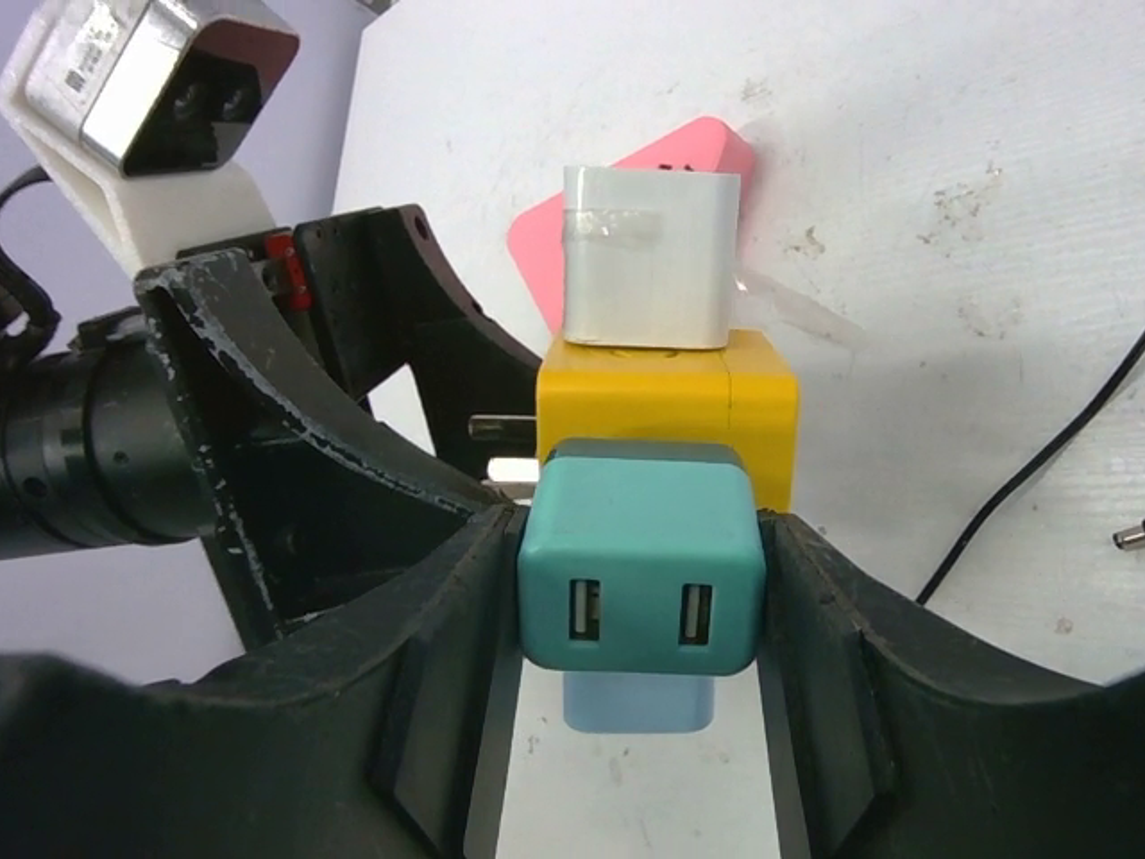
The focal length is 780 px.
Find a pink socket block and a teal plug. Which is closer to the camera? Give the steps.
Pink socket block: pixel (707, 147), depth ≈ 35.8 cm
Teal plug: pixel (643, 564), depth ≈ 12.1 cm
Depths: 12.1 < 35.8
Answer: teal plug
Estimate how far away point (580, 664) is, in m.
0.125
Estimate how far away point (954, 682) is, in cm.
6.7
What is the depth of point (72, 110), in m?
0.157
